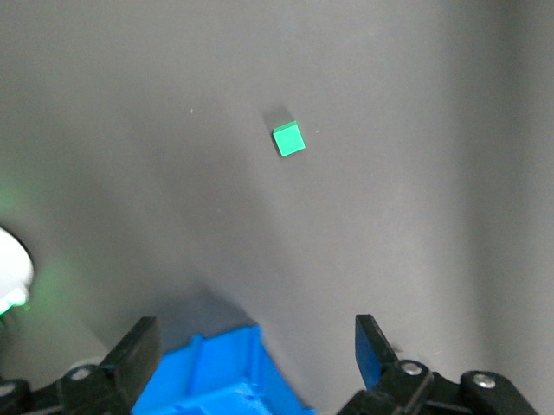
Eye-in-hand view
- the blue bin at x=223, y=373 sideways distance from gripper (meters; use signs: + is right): -0.082
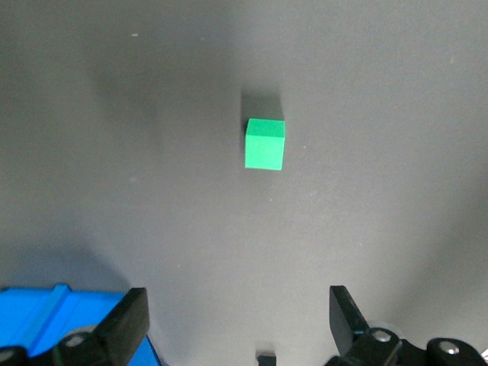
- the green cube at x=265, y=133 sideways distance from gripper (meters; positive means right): 0.015
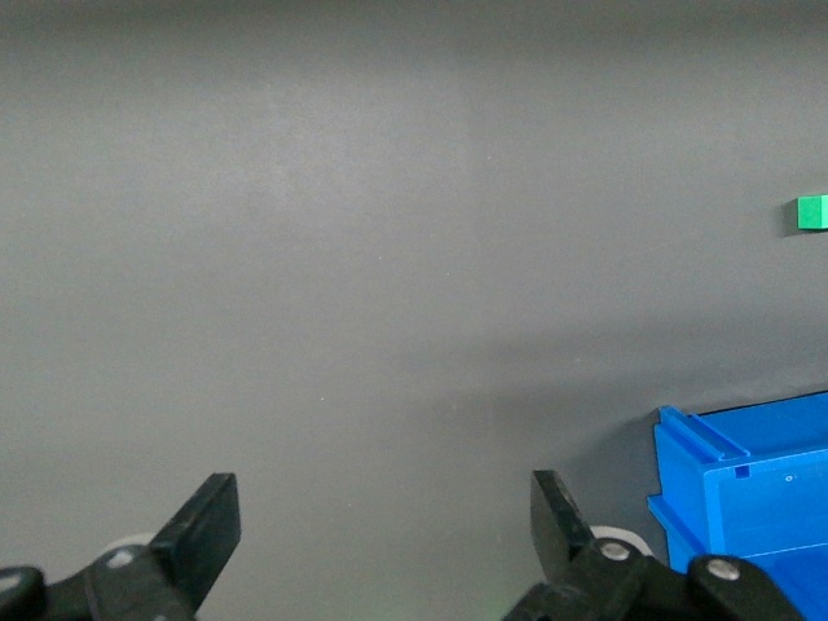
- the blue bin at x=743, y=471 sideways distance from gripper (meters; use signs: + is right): 0.309
